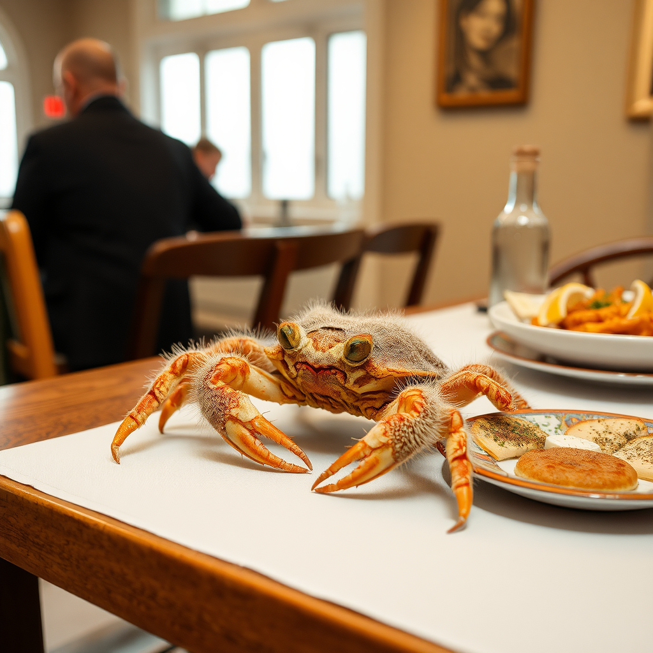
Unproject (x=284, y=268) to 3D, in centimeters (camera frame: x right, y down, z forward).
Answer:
(-8, -11, 126)

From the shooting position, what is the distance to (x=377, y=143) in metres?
3.71

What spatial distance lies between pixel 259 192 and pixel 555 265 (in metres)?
3.46

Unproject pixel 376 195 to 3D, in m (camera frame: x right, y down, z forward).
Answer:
(0.29, -0.75, 3.79)

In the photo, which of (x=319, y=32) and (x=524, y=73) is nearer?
(x=524, y=73)

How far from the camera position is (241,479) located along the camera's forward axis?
434mm

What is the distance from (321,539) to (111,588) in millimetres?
135

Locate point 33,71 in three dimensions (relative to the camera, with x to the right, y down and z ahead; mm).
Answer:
(-2542, -2210, 5723)

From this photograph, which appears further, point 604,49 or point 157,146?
point 604,49

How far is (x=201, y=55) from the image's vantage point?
4934 millimetres

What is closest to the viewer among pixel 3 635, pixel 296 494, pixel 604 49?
pixel 296 494

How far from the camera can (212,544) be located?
35 centimetres

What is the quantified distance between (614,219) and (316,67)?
7.54 ft

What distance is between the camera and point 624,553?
351mm

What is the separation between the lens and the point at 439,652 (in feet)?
0.89

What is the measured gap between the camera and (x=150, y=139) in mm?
2174

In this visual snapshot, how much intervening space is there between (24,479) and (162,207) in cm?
180

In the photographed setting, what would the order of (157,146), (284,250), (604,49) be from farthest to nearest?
(604,49) → (157,146) → (284,250)

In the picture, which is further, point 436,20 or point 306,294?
point 306,294

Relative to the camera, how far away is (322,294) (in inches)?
171

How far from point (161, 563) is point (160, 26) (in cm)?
524

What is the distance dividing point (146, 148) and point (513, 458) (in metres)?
1.98

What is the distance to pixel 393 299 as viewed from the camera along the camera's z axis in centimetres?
390
